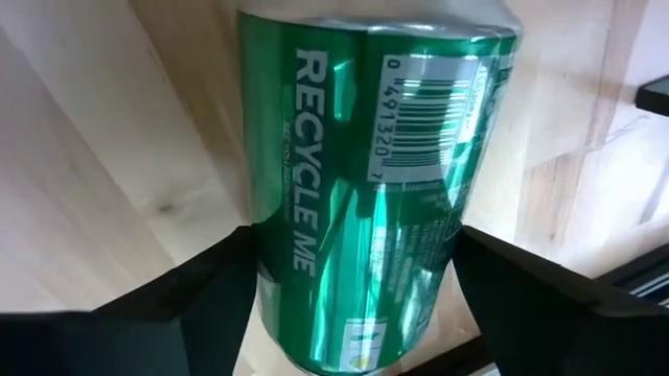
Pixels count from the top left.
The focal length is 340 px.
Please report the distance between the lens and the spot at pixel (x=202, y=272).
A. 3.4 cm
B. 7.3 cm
B
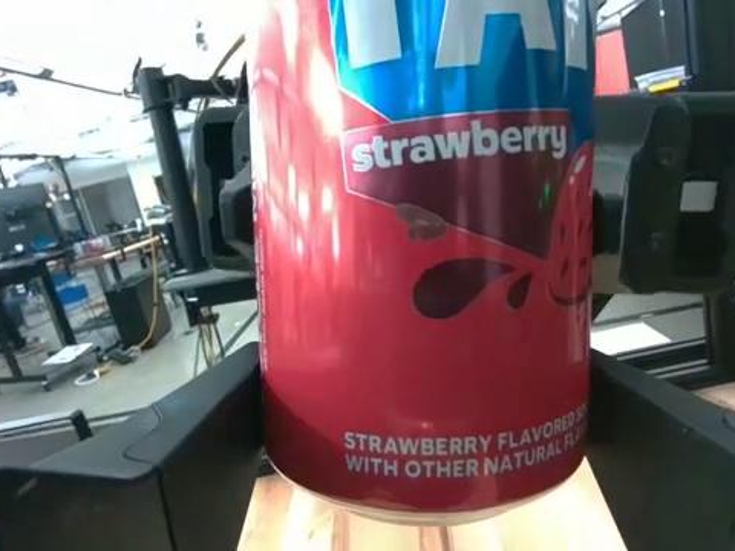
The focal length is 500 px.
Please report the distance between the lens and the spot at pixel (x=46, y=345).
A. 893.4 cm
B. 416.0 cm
B
